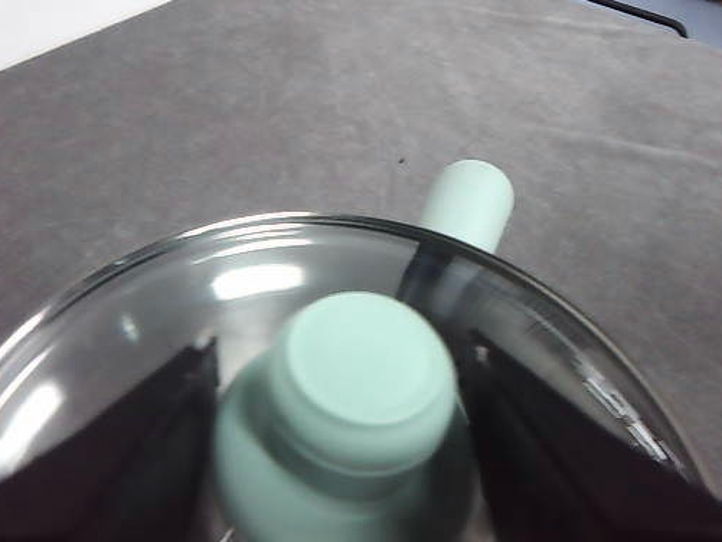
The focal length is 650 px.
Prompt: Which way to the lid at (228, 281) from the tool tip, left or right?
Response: Left

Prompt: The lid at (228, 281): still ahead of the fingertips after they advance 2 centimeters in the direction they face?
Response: Yes

